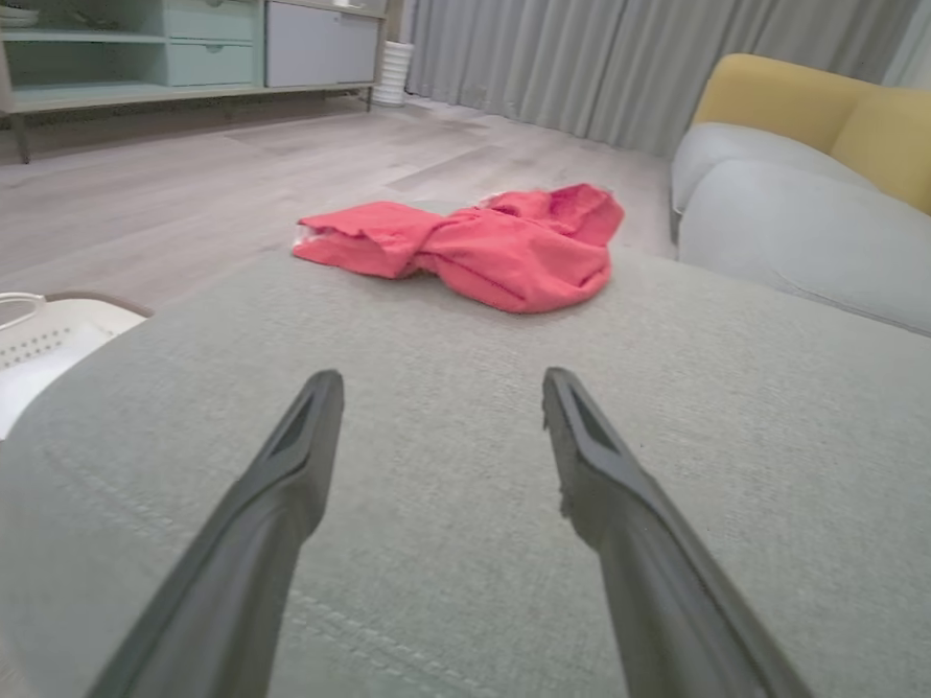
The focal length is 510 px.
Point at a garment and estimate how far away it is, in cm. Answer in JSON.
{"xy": [482, 243], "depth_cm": 33.6}
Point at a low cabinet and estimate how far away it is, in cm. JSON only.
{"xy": [136, 33], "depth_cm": 159.1}
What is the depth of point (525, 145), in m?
2.89
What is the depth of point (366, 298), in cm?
33.9
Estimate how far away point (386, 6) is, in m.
3.09
